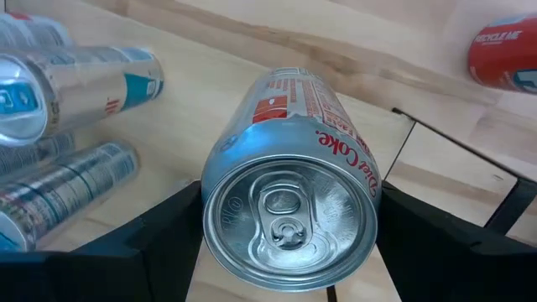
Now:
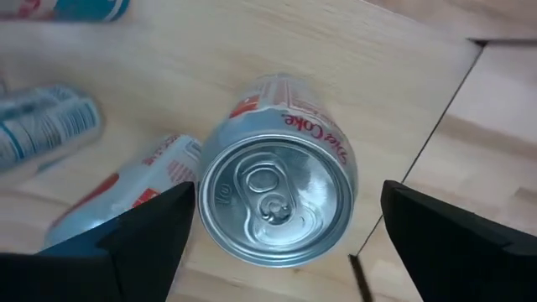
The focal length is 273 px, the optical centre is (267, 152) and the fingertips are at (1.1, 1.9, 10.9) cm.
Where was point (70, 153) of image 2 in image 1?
[116, 190]
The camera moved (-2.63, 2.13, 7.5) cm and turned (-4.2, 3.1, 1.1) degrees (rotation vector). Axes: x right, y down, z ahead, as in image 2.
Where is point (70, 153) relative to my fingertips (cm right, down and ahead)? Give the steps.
In image 1: (116, 190)
Lens distortion: small
With the camera's turn undone = (116, 190) rotated by (4.2, -3.1, -1.1) degrees = (98, 174)
Disparity in x = 98 - 70 = 28 px
Pixels from centre = 98 - 267 = -169 px
Depth = (focal length * move right - pixels from centre * move ahead) / disparity = (273 * (-2.63) - (-169) * 7.5) / 28 = (-717.99 - (-1267.5)) / 28 = 549.51 / 28 = 19.6 cm
Right of the camera ~ -14.3 cm
Down from the camera ~ 0.1 cm
Offset = (right, down, depth) - fingertips = (-14.3, 0.1, 19.6) - (1.1, 1.9, 10.9) = (-15.4, -1.8, 8.7) cm
Between the fingers? no
